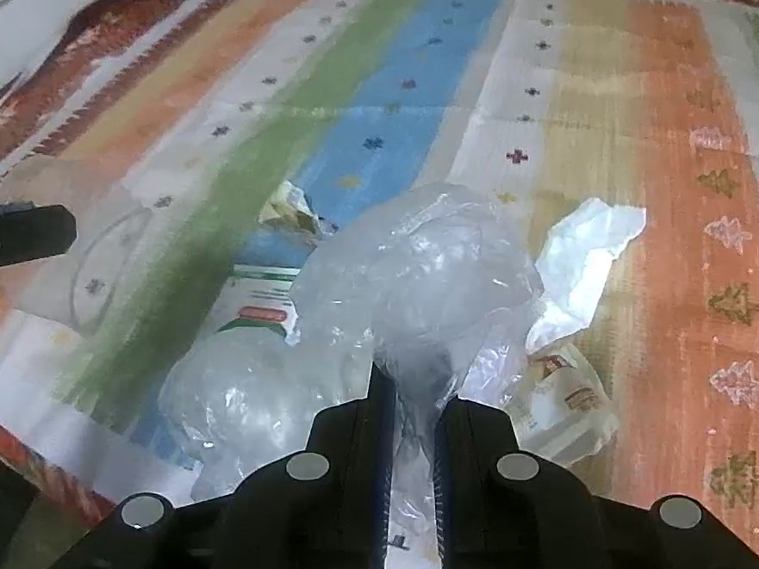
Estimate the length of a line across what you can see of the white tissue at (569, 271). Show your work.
Actual size ≈ 5.4 cm
Edges: (539, 255), (603, 290)
Size in pixels = √((603 − 539)² + (290 − 255)²) = 73 px
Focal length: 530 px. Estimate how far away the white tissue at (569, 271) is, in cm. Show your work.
Distance from the camera = focal length × actual size / size in pixels = 530 × 5.4 / 73 = 39.2 cm
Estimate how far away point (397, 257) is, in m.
0.132
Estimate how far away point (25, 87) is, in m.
0.811
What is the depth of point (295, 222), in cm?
42.3
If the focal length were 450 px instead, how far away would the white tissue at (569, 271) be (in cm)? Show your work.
Distance from the camera = focal length × actual size / size in pixels = 450 × 5.4 / 73 = 33.3 cm
